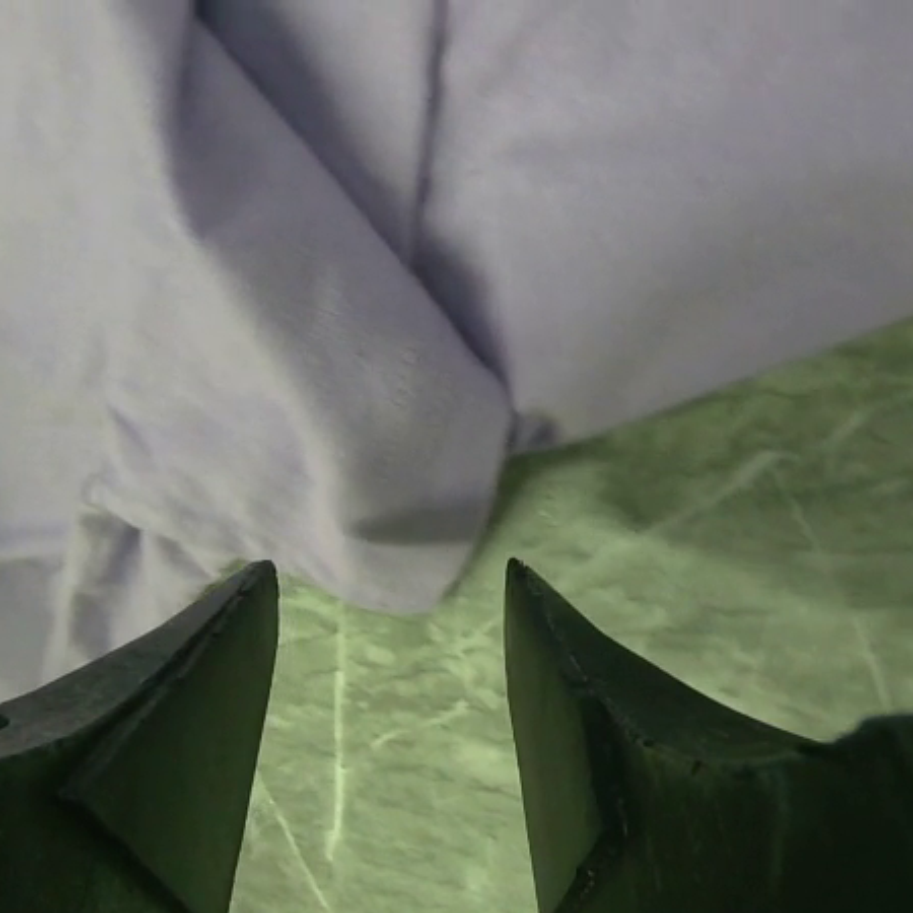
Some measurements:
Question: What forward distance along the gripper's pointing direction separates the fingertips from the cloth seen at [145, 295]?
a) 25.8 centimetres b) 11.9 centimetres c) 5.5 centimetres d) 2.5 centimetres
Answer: c

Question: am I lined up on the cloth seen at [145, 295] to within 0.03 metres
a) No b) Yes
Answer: a

